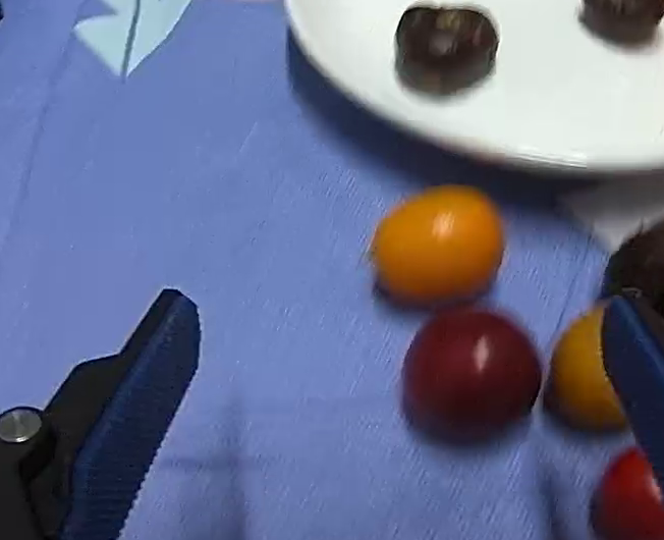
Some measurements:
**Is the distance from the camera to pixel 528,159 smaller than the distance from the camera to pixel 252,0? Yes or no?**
yes

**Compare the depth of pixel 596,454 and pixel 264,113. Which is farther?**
pixel 264,113

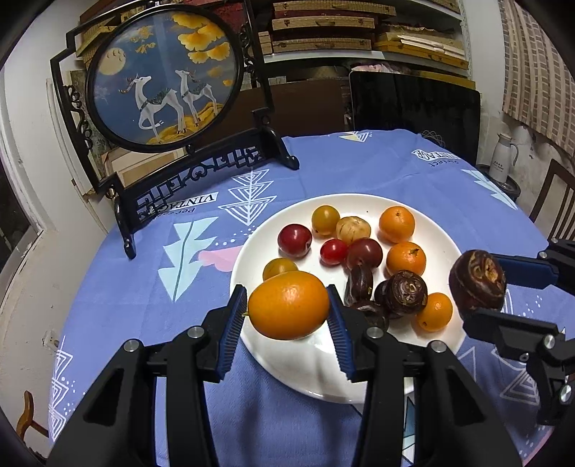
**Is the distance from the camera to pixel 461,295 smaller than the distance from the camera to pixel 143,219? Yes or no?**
yes

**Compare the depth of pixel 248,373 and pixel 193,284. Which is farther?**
pixel 193,284

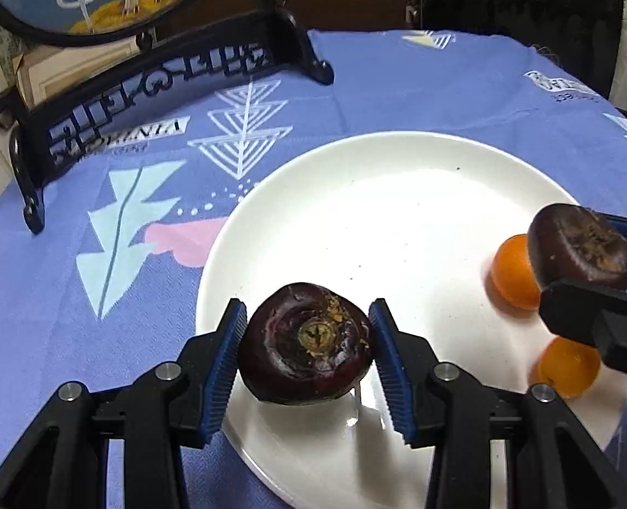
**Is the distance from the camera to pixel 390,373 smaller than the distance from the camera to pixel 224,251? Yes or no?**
yes

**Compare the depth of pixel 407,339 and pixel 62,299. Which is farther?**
pixel 62,299

